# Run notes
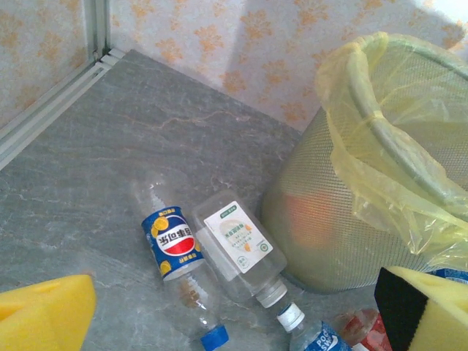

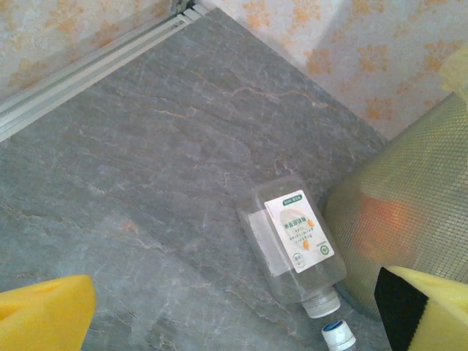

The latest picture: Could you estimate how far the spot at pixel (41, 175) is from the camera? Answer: The spot at pixel (41, 175) lies at roughly 0.317 meters from the camera.
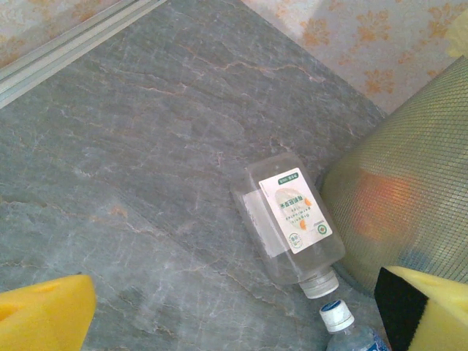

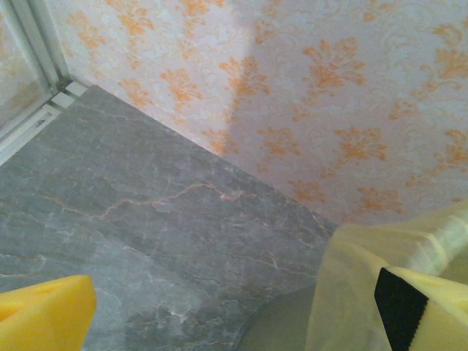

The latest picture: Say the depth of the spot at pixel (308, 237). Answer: The camera depth at the spot at pixel (308, 237) is 0.418 meters.
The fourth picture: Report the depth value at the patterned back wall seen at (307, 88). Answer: Judging by eye, the patterned back wall seen at (307, 88) is 0.279 meters from the camera.
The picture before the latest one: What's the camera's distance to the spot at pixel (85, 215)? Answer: The depth of the spot at pixel (85, 215) is 0.299 meters.
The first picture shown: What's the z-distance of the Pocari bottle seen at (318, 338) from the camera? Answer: Along the camera's viewing axis, the Pocari bottle seen at (318, 338) is 0.342 meters out.
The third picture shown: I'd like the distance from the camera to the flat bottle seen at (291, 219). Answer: The range from the camera to the flat bottle seen at (291, 219) is 0.319 meters.
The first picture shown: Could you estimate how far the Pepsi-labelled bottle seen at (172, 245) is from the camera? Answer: The Pepsi-labelled bottle seen at (172, 245) sits 0.346 meters from the camera.
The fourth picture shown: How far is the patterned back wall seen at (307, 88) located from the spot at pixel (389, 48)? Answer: Measured in 3D, the distance from the patterned back wall seen at (307, 88) to the spot at pixel (389, 48) is 0.078 meters.
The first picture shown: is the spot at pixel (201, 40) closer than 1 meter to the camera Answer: Yes.
